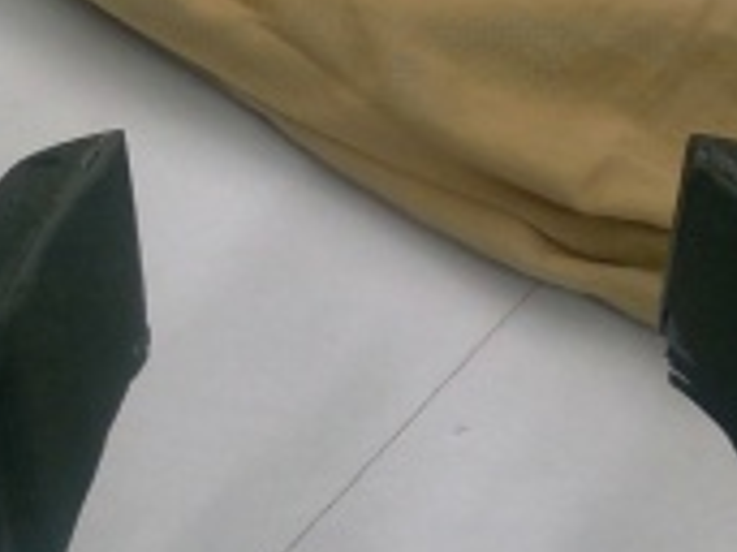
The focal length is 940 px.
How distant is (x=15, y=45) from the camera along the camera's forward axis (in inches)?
8.06

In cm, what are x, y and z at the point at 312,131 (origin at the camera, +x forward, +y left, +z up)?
(20.5, 1.2, 3.1)

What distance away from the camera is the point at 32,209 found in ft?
0.291

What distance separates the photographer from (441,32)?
0.203 metres

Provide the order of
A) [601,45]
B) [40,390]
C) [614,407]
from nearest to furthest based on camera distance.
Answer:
1. [40,390]
2. [614,407]
3. [601,45]

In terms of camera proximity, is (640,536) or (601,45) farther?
(601,45)

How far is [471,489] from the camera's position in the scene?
174mm

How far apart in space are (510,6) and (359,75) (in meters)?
0.038

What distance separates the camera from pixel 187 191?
0.639ft

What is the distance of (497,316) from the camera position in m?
0.194

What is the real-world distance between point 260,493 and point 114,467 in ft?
0.085

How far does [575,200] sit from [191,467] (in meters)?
0.094

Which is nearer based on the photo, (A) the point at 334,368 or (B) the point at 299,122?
(A) the point at 334,368

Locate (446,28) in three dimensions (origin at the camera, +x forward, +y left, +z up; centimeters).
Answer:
(20.4, -1.7, 5.3)

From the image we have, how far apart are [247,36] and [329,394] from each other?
79 mm

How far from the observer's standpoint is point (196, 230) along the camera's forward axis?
0.190m

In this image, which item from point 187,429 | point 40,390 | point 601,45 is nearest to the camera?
point 40,390

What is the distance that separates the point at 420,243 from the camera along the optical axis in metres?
0.200

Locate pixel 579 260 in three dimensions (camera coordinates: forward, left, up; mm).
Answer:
(197, -44, 3)

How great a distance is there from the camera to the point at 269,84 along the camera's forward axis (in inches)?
7.97

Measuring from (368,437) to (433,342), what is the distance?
2.5 centimetres

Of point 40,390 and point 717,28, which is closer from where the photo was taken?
point 40,390

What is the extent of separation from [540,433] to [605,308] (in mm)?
34
